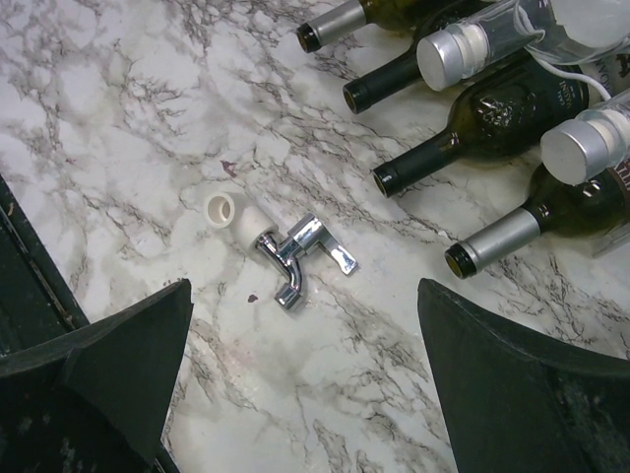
Q1. Say the depth of the silver cap at column 440, row 59.
A: 0.022 meters
B: 0.048 meters
C: 0.226 meters
D: 0.104 meters
A1. C

Q2. Estimate how far from the lens the wine bottle at column 499, row 117 is.
A: 0.195 meters
B: 0.501 meters
C: 0.312 meters
A2. C

Q3. Planning a pinch grasp on the silver cap at column 440, row 59: how wide is it?
A: 0.028 meters
B: 0.059 meters
C: 0.255 meters
D: 0.122 meters
A3. A

